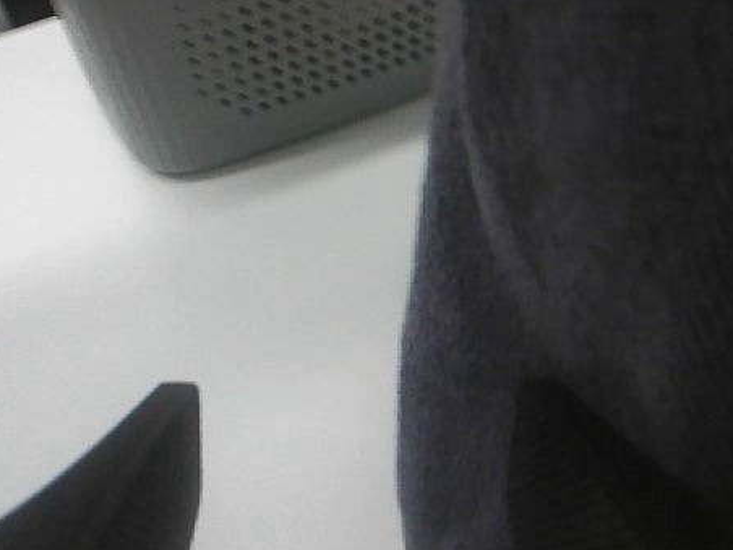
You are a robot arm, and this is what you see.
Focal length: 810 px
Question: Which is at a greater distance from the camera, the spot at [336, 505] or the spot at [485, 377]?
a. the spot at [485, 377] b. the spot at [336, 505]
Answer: b.

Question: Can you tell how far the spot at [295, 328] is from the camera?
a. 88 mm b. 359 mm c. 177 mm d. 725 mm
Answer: b.

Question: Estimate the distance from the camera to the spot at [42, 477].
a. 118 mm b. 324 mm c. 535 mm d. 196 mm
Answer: b.

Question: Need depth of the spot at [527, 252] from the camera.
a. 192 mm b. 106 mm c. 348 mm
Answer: b.

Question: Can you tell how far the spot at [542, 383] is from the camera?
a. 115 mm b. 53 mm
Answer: a.

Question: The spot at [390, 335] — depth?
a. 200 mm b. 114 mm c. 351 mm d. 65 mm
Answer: c.

